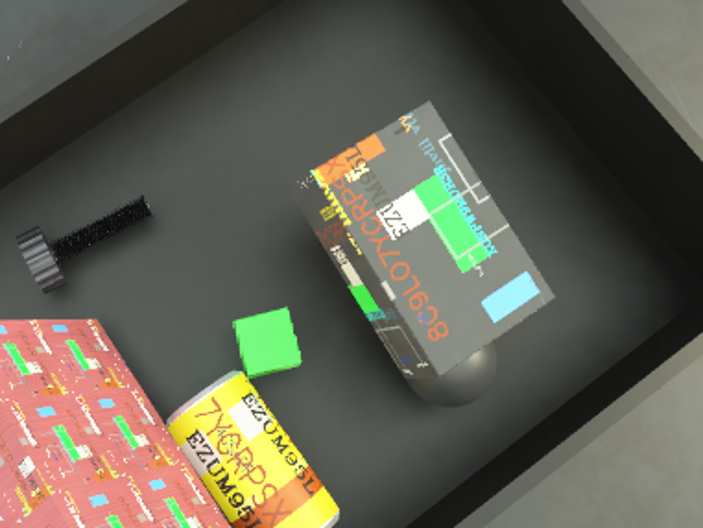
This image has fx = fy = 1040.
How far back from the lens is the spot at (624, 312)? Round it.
32 inches.
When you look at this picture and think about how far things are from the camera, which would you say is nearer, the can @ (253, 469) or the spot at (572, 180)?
The can @ (253, 469).
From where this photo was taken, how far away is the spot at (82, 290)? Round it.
30 inches.
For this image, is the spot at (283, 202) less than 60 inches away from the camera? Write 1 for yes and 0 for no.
1
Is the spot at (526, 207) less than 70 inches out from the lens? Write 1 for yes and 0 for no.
1
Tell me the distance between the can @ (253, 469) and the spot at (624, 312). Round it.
12 inches.
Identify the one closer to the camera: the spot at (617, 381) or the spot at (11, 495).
The spot at (11, 495).
